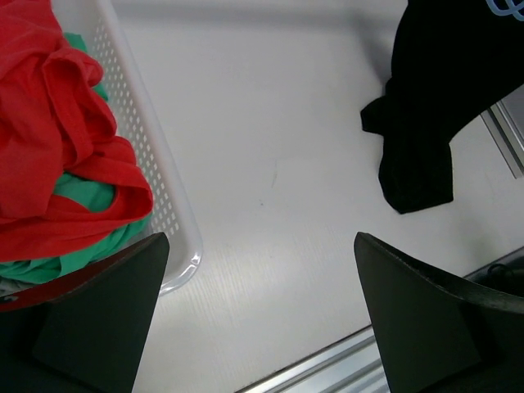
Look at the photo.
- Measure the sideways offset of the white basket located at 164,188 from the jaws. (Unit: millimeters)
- left: 91 millimeters
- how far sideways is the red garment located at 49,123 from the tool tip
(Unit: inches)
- left: 6.0 inches
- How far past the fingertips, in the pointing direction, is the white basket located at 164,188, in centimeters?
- 11.8 centimeters
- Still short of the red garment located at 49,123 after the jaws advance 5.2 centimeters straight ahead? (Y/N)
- Y
